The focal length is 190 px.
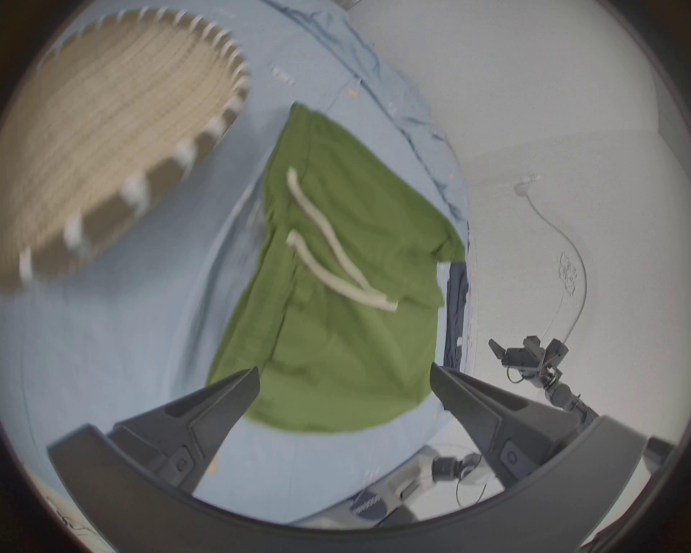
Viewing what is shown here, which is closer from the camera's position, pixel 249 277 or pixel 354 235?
pixel 249 277

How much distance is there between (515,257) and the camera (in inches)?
31.53

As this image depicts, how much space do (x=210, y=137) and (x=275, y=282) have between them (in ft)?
0.360

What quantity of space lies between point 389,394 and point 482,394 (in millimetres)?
258

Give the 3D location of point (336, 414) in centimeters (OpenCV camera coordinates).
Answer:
(-1.0, 15.7, 18.2)

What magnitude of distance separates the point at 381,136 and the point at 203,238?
0.430m

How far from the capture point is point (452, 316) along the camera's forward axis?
0.584 m

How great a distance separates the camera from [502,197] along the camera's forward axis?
955mm

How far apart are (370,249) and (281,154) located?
0.469 feet

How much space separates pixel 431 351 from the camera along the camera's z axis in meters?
0.423

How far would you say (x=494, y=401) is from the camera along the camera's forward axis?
49mm

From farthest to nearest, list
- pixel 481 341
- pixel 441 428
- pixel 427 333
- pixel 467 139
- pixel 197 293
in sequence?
pixel 467 139 > pixel 481 341 > pixel 441 428 > pixel 427 333 > pixel 197 293

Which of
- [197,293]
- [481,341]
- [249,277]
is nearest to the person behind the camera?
[197,293]

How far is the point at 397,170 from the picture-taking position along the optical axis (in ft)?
1.297

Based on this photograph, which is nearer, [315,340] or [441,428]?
[315,340]

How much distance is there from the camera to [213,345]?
12.6 centimetres

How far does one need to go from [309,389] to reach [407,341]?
0.747 ft

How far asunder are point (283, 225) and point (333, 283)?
0.236 ft

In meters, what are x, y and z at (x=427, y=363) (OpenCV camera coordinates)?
(0.200, 0.211, 0.405)

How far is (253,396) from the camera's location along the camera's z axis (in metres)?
0.080

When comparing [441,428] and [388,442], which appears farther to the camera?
[441,428]

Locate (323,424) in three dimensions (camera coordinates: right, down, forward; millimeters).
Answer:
(-23, 157, 164)

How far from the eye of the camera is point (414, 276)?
1.056 ft
